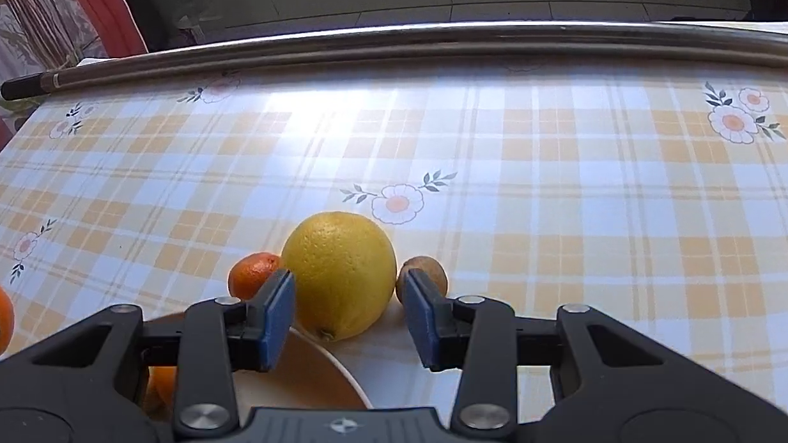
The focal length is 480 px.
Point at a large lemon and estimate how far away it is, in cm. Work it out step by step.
Location: (341, 260)
Edges: (323, 212), (359, 333)
Apparent span = sqrt((359 - 323)^2 + (333 - 212)^2) = 126 px
True span: about 5.7 cm
Distance = focal length * true span / apparent span = 480 * 5.7 / 126 = 21.7 cm
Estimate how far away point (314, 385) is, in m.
0.196
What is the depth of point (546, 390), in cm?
17.1
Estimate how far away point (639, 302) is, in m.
0.190
